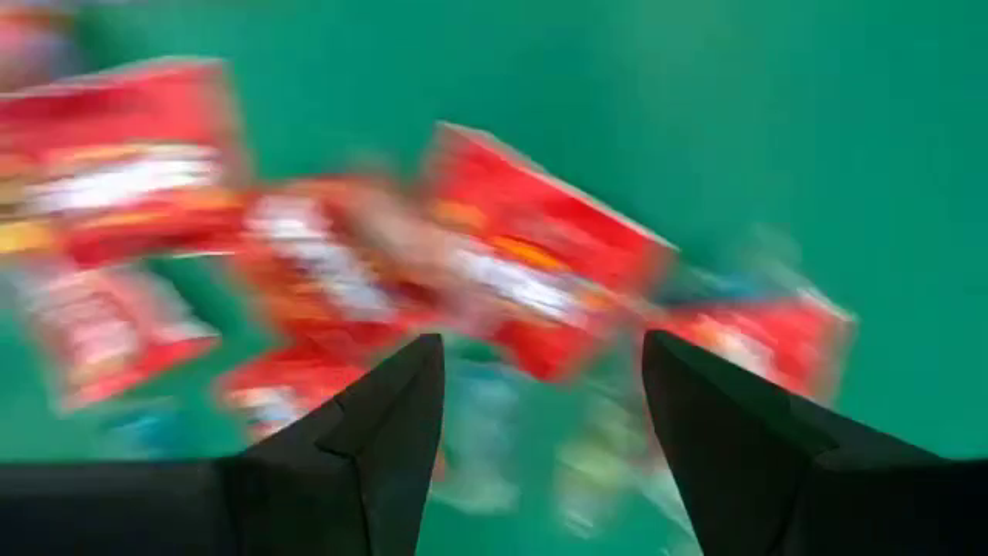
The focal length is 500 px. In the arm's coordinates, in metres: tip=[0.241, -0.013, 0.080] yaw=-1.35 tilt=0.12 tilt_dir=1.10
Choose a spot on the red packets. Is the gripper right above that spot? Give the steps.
Red packets: pixel (525, 255)
Spot straight below the gripper: (541, 269)
Offset right in the picture ≈ -0.006 m
Offset up in the picture ≈ 0.005 m
Picture right, in the arm's axes = (cos(yaw), sin(yaw)) = (cos(-1.35), sin(-1.35)) = (0.219, -0.976)
Picture up, in the arm's axes = (-sin(yaw), cos(yaw)) = (0.976, 0.219)
Move = offset right × picture right + offset up × picture up = -0.006 × (0.219, -0.976) + 0.005 × (0.976, 0.219) = (0.004, 0.007) m
New position = tip + move = (0.241, -0.013) + (0.004, 0.007) = (0.245, -0.006) m
Length of the move = √(0.004² + 0.007²) = 0.008 m
Lined up (within 0.02 m)? 0.008 < 0.02, so yes
